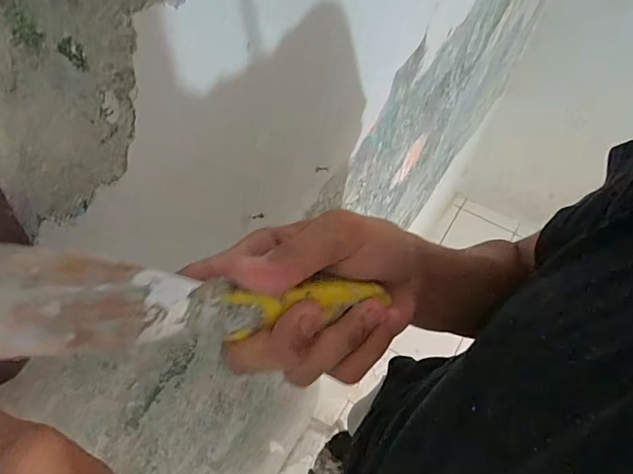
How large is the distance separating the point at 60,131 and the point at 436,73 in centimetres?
62.0

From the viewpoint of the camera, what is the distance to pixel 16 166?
16.7 cm

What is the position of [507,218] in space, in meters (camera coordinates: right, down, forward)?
(0.996, -0.094, 2.317)

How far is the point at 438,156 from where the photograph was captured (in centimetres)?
114.8

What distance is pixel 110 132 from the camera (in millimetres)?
199

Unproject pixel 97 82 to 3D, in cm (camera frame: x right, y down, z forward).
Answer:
(-9.3, -6.6, 18.0)

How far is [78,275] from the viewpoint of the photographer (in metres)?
0.161

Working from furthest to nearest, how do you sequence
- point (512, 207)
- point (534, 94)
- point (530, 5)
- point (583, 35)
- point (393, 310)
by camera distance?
1. point (512, 207)
2. point (534, 94)
3. point (583, 35)
4. point (530, 5)
5. point (393, 310)

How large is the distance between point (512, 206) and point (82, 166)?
237.4 cm

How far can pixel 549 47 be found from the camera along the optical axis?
1658mm

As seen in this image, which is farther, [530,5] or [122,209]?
[530,5]

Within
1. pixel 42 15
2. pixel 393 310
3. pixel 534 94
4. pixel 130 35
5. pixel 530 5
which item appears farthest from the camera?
pixel 534 94

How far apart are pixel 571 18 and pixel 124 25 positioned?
5.760ft

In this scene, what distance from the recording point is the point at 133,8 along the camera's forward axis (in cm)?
17.7

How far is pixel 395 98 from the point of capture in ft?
1.893

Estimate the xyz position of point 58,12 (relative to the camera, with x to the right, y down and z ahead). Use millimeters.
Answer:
(-93, -81, 153)

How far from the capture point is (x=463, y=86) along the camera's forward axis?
0.967 meters

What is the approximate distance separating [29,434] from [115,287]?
0.067 m

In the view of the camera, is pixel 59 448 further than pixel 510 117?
No

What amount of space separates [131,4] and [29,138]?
6.8 centimetres

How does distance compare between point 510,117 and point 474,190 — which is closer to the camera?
point 510,117

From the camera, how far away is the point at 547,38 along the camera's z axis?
5.354ft
